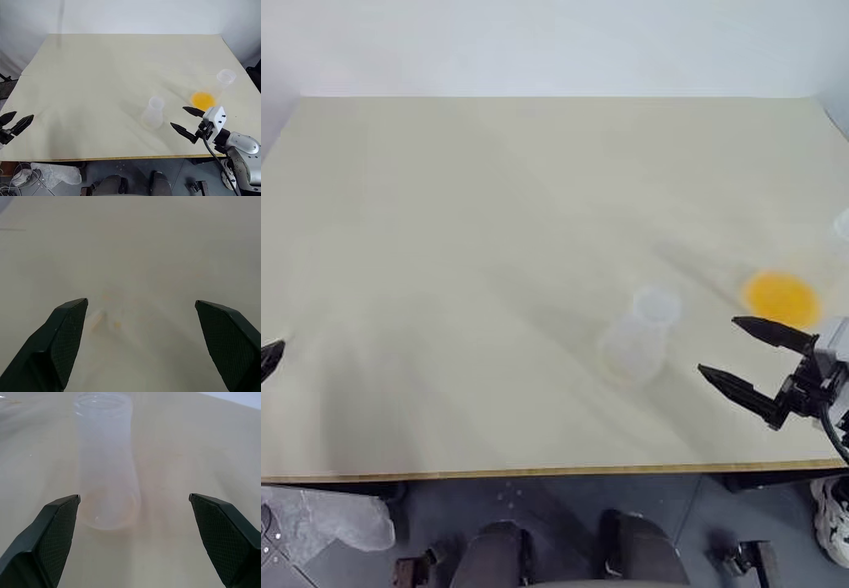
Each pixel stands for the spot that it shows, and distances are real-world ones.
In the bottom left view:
Prompt: I'd like to know the distance between pixel (30,527) and pixel (65,503). Roughly is fine. Use a full sentence.
Response: Measured in 3D, the distance from pixel (30,527) to pixel (65,503) is 0.02 m.

Prompt: Does pixel (47,569) or pixel (131,513) sit farther from the camera? Use a full sentence.
Response: Between pixel (47,569) and pixel (131,513), the more distant from the lens is pixel (131,513).

Prompt: depth from camera for pixel (205,531)
Roughly is fine. Tell me briefly.
Response: Pixel (205,531) appears at a camera distance of 0.08 m.

Prompt: Let me know the depth of pixel (30,527). Roughly is fine. Tell me briefly.
Response: The distance between the lens and pixel (30,527) is 0.06 m.

